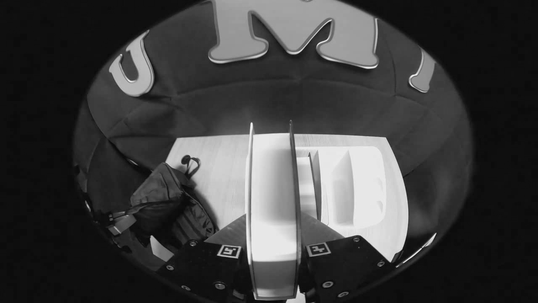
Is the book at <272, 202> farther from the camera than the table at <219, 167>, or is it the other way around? The table
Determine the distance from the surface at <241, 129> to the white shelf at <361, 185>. About 45.9 centimeters
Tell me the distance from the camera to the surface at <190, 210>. About 36.3 centimeters
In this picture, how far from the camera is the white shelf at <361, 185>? About 25.7 centimeters
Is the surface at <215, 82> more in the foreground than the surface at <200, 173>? Yep
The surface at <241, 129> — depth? About 51.0 centimeters
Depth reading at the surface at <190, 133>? About 54.9 centimeters
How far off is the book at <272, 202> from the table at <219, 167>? About 43.6 centimeters
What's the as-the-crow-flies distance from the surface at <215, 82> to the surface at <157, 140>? About 59.0 centimeters
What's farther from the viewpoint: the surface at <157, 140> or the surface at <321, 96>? The surface at <157, 140>
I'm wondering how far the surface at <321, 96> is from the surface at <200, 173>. About 52.9 centimeters
